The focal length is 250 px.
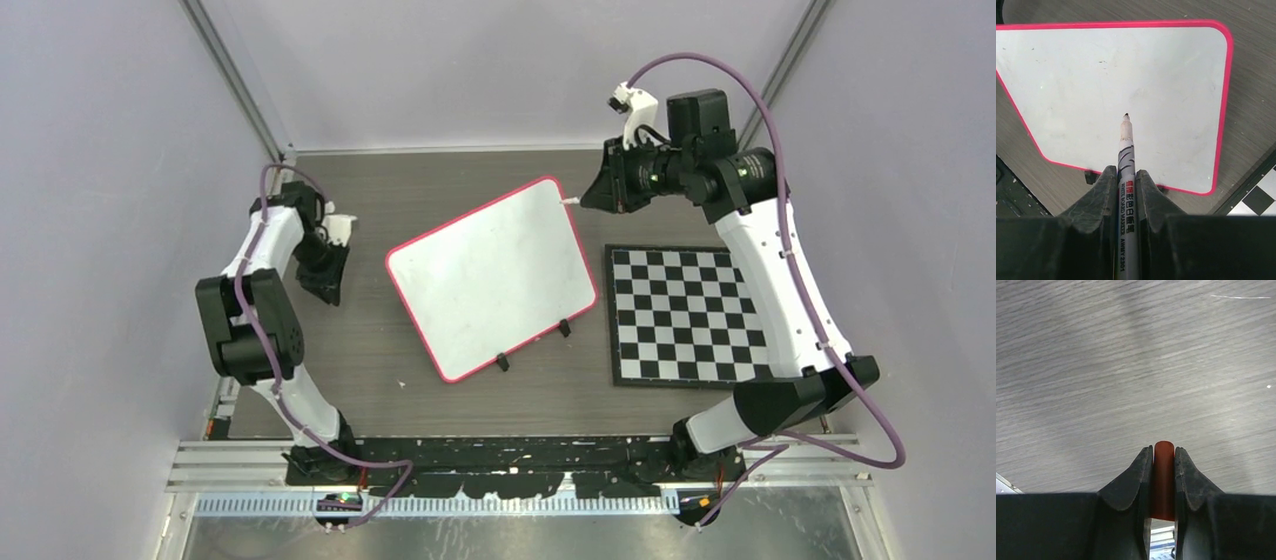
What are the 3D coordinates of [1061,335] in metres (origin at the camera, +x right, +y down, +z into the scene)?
(-0.047, -0.054, 0.167)

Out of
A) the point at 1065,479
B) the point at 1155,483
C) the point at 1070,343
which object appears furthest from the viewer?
the point at 1065,479

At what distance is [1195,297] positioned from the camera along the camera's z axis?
14.7 centimetres

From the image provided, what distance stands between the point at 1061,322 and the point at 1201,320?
87mm

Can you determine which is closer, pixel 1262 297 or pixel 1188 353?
pixel 1262 297

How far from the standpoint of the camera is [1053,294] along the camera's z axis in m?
0.149

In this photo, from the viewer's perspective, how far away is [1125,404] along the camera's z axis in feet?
0.675

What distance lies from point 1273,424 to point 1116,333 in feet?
0.533

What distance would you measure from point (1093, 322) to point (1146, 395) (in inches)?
2.62

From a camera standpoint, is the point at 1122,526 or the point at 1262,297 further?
the point at 1262,297

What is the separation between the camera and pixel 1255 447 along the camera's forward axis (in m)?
0.244

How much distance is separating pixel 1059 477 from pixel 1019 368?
0.444ft

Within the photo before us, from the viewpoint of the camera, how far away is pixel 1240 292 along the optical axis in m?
0.144

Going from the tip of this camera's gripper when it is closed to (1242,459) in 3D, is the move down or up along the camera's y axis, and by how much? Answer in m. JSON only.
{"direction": "down", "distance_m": 0.023}

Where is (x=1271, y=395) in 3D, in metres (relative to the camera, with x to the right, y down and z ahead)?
(0.112, -0.021, 0.197)

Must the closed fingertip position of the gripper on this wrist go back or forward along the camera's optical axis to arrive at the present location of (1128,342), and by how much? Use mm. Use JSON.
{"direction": "forward", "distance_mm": 20}

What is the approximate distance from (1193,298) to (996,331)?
0.123 meters

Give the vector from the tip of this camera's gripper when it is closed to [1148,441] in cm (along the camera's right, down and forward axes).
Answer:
(-0.3, 0.2, 8.9)

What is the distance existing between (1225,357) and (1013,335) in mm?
141

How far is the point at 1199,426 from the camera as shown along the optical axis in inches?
8.75

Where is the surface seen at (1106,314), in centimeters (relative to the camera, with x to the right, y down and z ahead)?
(-1.7, -6.4, 15.6)

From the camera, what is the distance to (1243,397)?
199 mm

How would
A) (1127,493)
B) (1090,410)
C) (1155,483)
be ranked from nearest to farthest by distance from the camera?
1. (1127,493)
2. (1155,483)
3. (1090,410)

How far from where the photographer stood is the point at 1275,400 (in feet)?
0.656

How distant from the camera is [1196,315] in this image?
0.154m

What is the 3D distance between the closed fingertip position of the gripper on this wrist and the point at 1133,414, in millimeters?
71

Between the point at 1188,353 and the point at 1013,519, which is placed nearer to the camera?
the point at 1013,519
